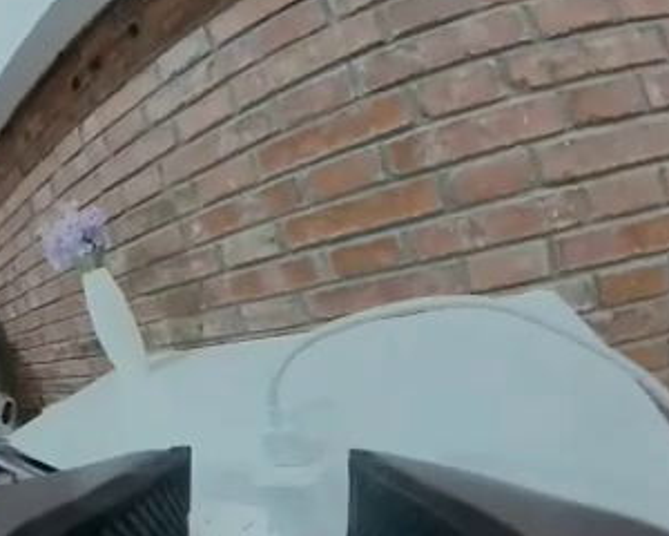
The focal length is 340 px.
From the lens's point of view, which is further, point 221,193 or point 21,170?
point 21,170

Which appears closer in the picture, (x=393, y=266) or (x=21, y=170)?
(x=393, y=266)

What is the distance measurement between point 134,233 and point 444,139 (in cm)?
57.7

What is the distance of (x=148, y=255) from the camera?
23.76 inches

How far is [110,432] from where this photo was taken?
1.153 ft

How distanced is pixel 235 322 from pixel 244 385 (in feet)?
0.618

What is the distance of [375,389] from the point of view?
13.24 inches

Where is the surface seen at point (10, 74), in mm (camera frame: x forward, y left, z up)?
(449, 647, 429)

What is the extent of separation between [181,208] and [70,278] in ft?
1.429

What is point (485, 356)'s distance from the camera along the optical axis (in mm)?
316

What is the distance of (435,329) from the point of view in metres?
0.434

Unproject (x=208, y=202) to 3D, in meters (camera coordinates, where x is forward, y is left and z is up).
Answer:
(0.543, 0.212, 0.116)

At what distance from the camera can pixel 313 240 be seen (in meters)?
0.512

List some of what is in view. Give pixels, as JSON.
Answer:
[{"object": "charger", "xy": [291, 447]}]

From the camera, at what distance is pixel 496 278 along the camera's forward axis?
464mm

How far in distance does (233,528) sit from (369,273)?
37.8cm

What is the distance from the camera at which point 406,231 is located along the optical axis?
47.8 centimetres

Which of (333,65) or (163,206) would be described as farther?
(163,206)
